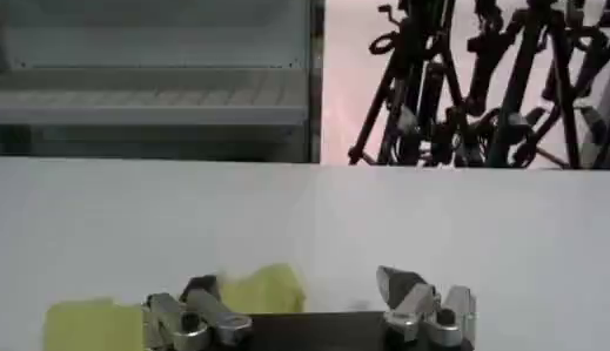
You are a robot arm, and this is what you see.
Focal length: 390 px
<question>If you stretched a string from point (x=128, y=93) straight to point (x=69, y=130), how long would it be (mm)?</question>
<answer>Around 413 mm.</answer>
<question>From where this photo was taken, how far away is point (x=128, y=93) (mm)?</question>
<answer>It's about 916 mm away.</answer>
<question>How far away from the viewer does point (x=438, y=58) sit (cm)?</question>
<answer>Around 79.7 cm.</answer>
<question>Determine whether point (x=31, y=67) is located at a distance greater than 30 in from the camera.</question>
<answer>yes</answer>
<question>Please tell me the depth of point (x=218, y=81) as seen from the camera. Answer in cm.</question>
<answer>Its depth is about 99.3 cm.</answer>
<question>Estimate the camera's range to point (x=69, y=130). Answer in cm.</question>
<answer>Its depth is about 118.5 cm.</answer>
